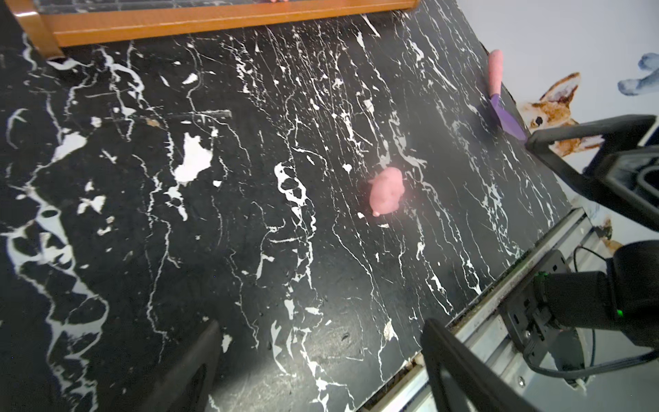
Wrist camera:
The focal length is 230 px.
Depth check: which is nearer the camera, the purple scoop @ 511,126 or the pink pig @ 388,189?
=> the pink pig
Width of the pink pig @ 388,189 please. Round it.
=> ~4 cm
